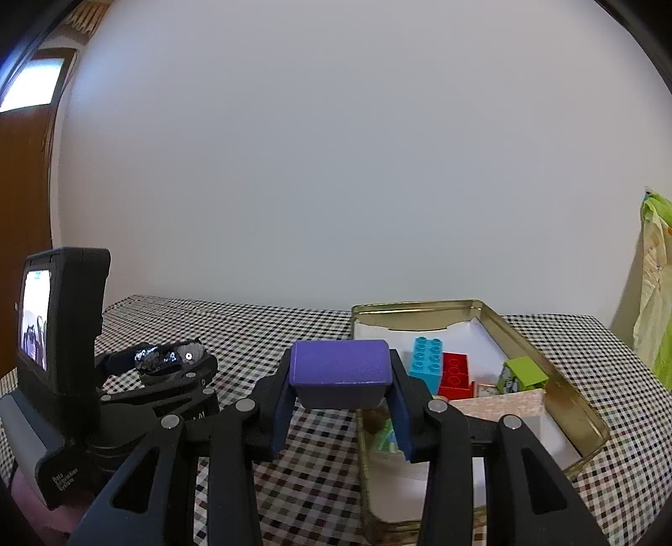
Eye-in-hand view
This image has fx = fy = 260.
Distance of point (487,392) from the lens?
(A) 6.2 centimetres
(B) 34.5 centimetres
(C) 11.0 centimetres
(D) 19.5 centimetres
(D)
Please report the distance between the lens and point (403,341).
(A) 11.5 centimetres
(B) 30.1 centimetres
(C) 18.6 centimetres
(B)
Is the distance from the camera to point (552,232) greater than the distance to point (196,452)?
(A) No
(B) Yes
(B)
the depth at point (239,172)?
(A) 35.6 centimetres
(B) 24.4 centimetres
(C) 52.1 centimetres
(D) 76.2 centimetres
(A)
Need depth of point (377,281) from the camera.
(A) 38.6 centimetres
(B) 62.0 centimetres
(C) 99.6 centimetres
(A)
